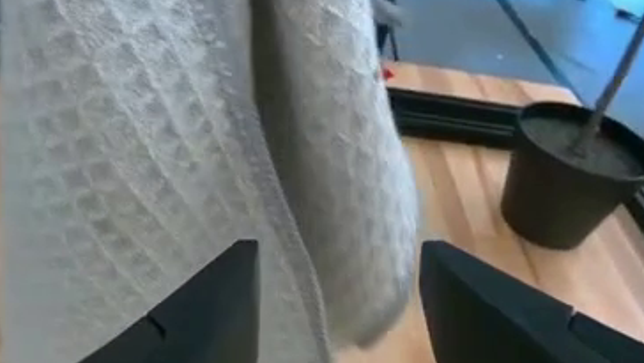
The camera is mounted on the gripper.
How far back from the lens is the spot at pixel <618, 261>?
21.3 in.
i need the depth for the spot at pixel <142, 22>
4.8 in.
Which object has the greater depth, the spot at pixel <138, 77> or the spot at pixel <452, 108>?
The spot at pixel <452, 108>.
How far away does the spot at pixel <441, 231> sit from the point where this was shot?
20.8 in.
